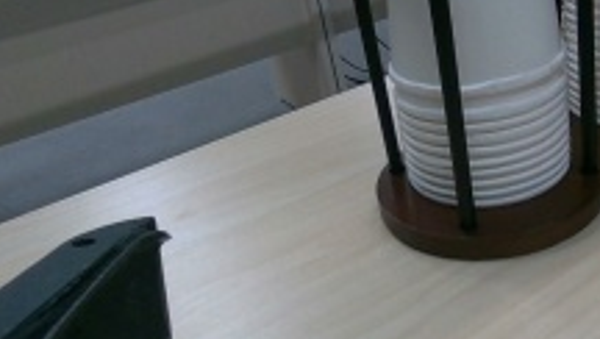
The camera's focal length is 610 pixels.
Q1. The spot at pixel (151, 6) vs the spot at pixel (351, 315), which is nearer the lens?
A1. the spot at pixel (351, 315)

Q2. What's the z-distance of the spot at pixel (176, 73) from the camera?
A2. ~156.5 cm

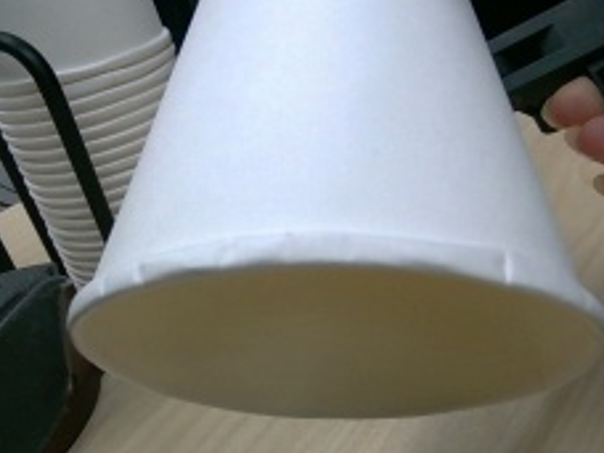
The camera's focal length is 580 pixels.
Q3. The spot at pixel (123, 332) vs the spot at pixel (80, 210), which is nearer the lens?
A3. the spot at pixel (123, 332)

Q4. What's the z-distance of the spot at pixel (430, 41) from the camera?
A4. ~9.1 cm

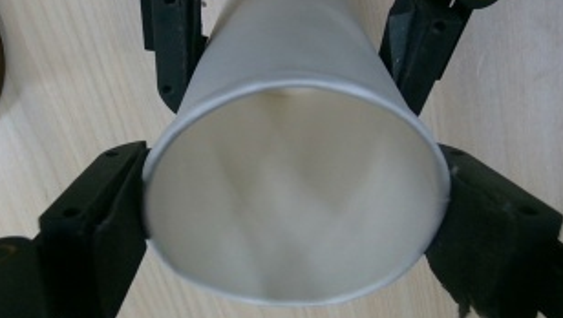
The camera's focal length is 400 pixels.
Q5. What's the z-distance of the spot at pixel (282, 203) from the camera?
A5. ~9.9 cm

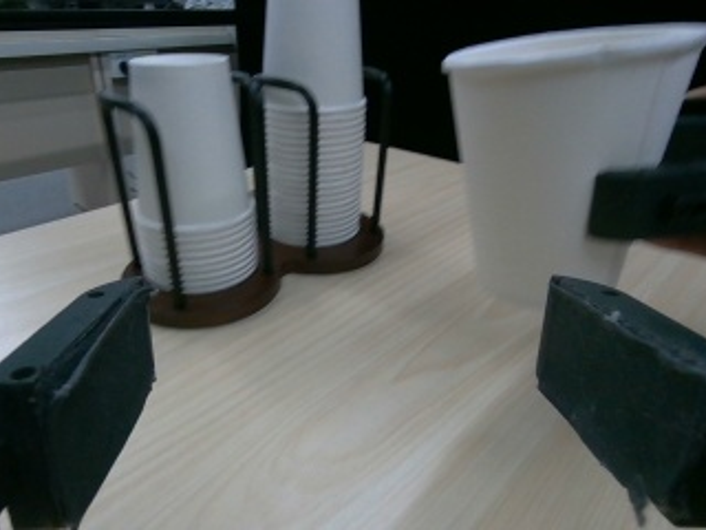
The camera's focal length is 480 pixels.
Q6. What's the z-distance of the spot at pixel (321, 407) from the camera?
A6. ~23.0 cm

